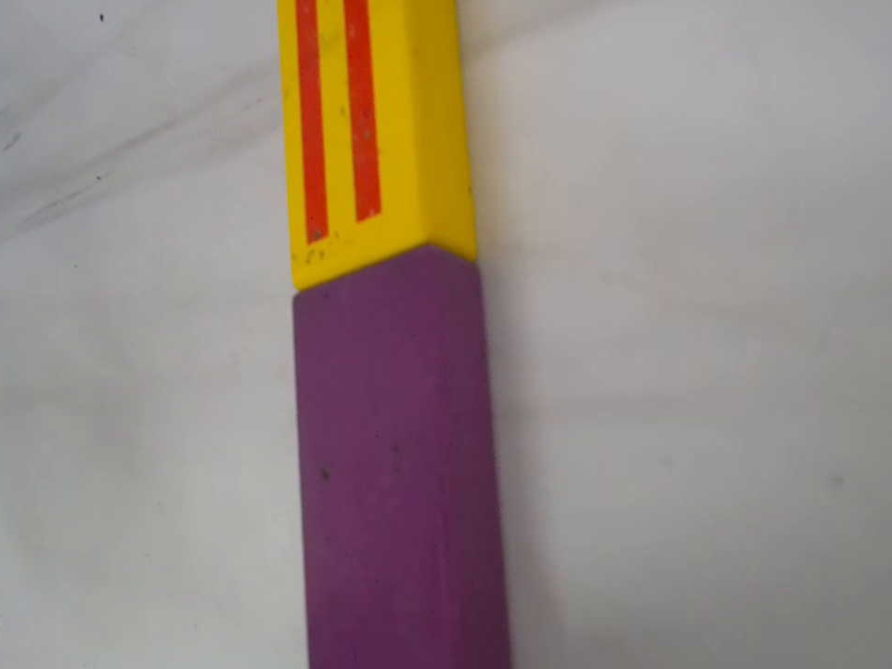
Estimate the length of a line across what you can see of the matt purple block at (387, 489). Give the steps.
Real size ~ 2.9 cm
Endpoints: (301, 494), (496, 483)
Size in the image = sqrt((496 - 301)**2 + (494 - 483)**2) = 195 px
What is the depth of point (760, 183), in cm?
6.9
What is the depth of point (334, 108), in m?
0.094
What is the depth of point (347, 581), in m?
0.087
